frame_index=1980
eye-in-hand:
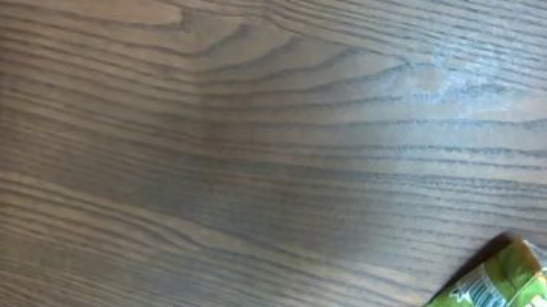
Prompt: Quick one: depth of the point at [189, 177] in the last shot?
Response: 30.1 centimeters

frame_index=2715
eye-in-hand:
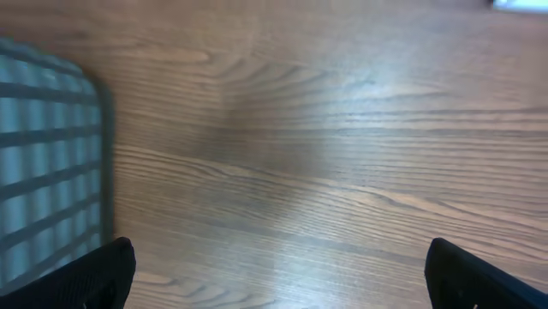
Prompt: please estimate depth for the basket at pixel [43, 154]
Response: 22.2 centimeters

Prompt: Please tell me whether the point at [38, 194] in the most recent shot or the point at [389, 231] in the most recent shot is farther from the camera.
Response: the point at [389, 231] in the most recent shot

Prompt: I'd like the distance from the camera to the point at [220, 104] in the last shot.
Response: 32.6 centimeters

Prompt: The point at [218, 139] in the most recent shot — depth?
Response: 33.2 centimeters

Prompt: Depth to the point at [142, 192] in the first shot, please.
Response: 30.5 centimeters

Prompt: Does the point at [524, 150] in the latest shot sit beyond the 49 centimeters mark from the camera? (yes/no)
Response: no

